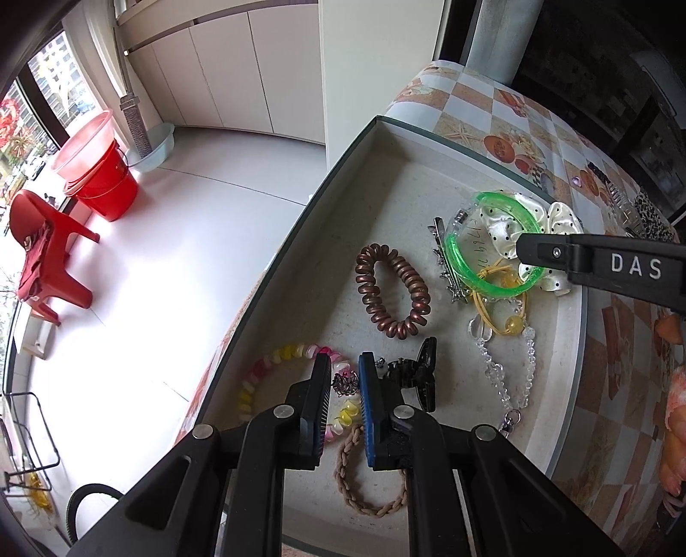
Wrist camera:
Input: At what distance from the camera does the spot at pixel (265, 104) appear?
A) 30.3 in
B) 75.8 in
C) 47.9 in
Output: A)
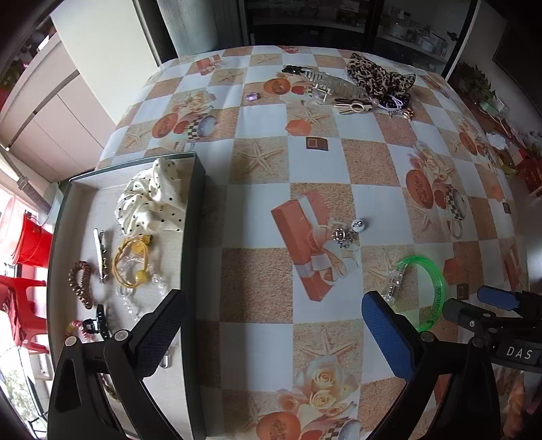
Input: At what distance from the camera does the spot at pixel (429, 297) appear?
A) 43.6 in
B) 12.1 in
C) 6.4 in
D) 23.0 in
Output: C)
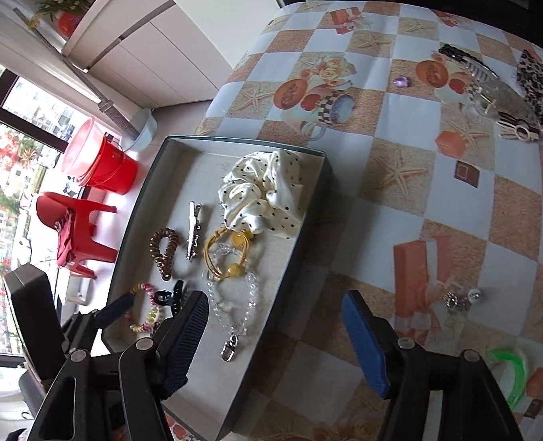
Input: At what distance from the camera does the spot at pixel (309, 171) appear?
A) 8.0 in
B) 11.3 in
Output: A)
